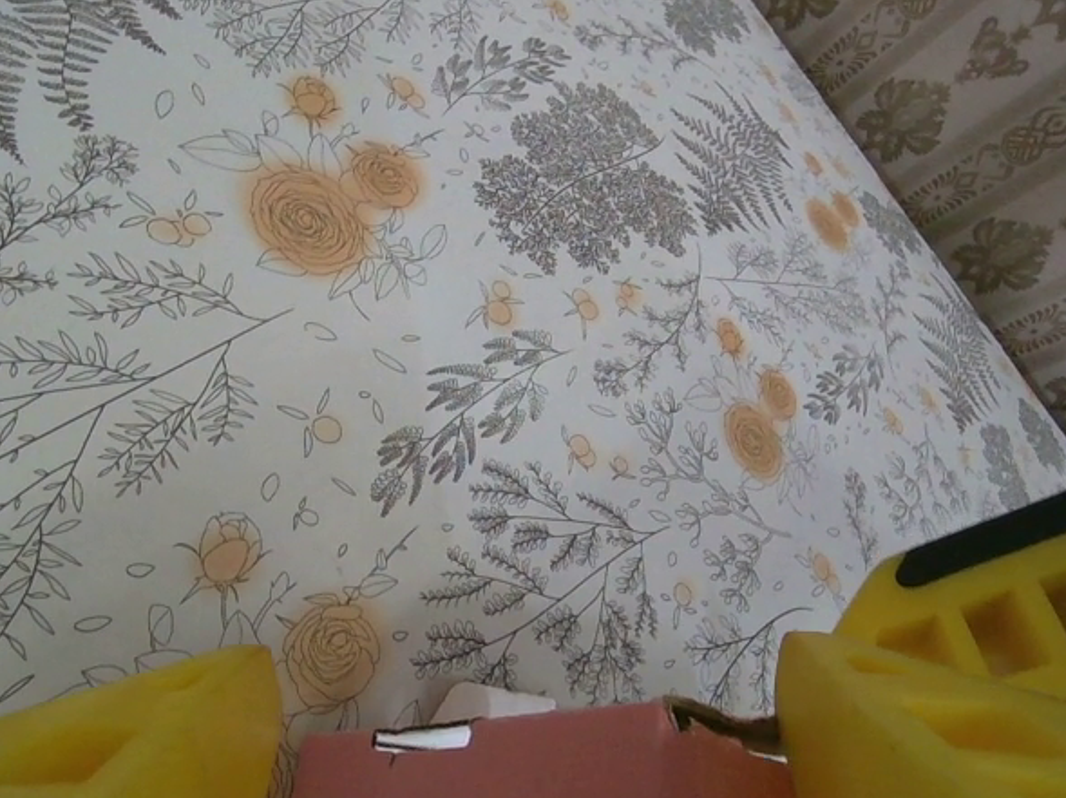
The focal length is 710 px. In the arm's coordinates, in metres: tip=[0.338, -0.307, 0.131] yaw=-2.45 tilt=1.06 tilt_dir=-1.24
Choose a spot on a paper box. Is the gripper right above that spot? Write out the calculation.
Paper box: pixel (589, 775)
Going straight down, the gripper lands at: (318, 727)
Error right in the image ≈ 0.008 m
Error up in the image ≈ -0.013 m
Image right, in the arm's axes = (cos(yaw), sin(yaw)) = (cos(-2.45), sin(-2.45)) = (-0.770, -0.638)
Image up, in the arm's axes = (-sin(yaw), cos(yaw)) = (0.638, -0.770)
Move = error right · image right + error up · image up = 0.008 · (-0.770, -0.638) + (-0.013) · (0.638, -0.770) = (-0.014, 0.005) m
Goal = tip + move = (0.338, -0.307) + (-0.014, 0.005) = (0.324, -0.302) m
Length of the move = √((-0.014)² + 0.005²) = 0.015 m
Lined up (within 0.02 m)? 0.015 < 0.02, so yes
